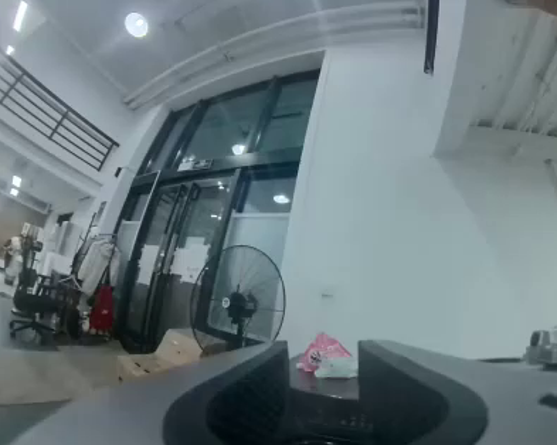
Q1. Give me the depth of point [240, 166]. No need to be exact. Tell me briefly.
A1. It's 274 cm away.

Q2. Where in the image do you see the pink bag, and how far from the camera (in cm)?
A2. [323, 356], 74 cm

